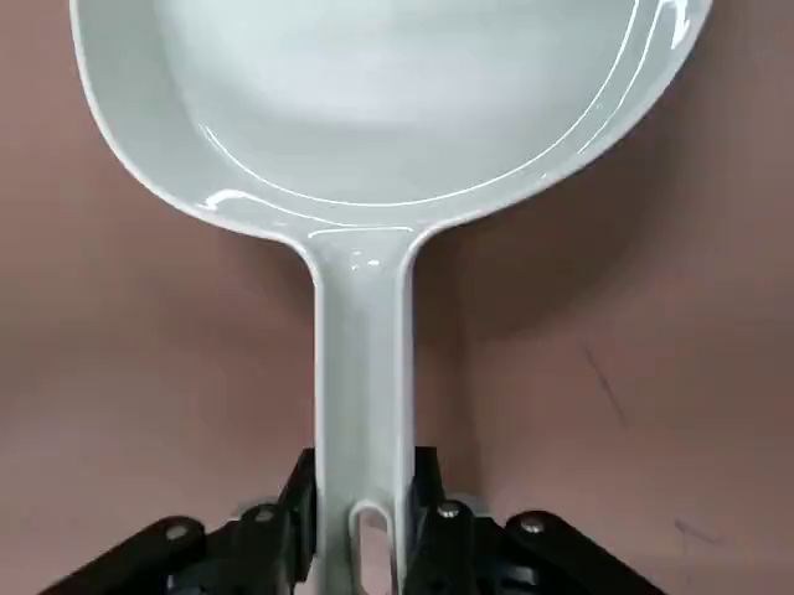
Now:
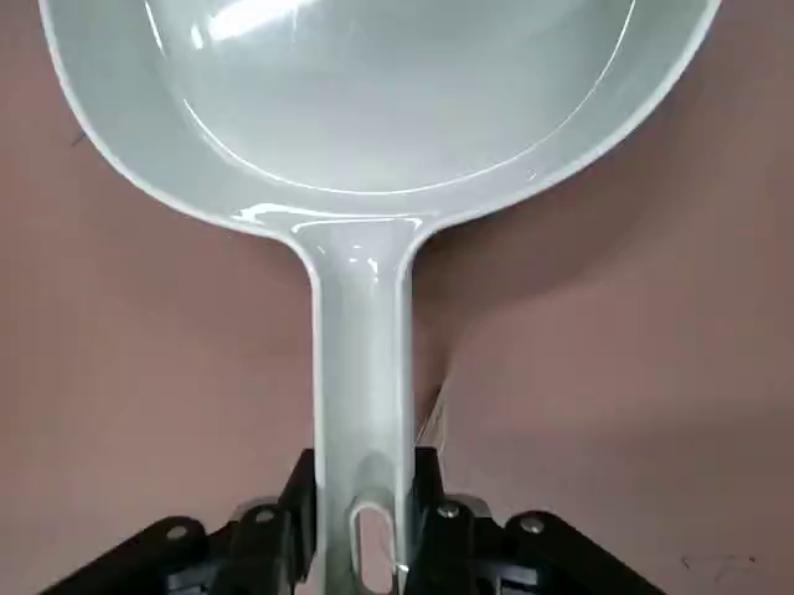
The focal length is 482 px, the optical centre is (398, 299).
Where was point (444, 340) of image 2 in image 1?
out of view
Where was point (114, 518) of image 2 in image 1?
out of view
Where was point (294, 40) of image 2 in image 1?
out of view
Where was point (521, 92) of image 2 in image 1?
out of view
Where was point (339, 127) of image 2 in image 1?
out of view
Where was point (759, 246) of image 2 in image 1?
out of view
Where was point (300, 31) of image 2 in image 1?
out of view
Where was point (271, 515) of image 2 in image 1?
on the gripper
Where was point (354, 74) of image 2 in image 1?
out of view
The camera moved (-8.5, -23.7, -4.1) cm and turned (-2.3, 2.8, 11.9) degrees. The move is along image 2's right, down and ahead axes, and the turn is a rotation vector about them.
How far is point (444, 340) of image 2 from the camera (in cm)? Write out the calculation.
In image 1: out of view, so can't triangulate
Depth: about 21.2 cm
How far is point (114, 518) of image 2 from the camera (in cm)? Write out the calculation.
In image 1: out of view, so can't triangulate
Depth: about 25.0 cm
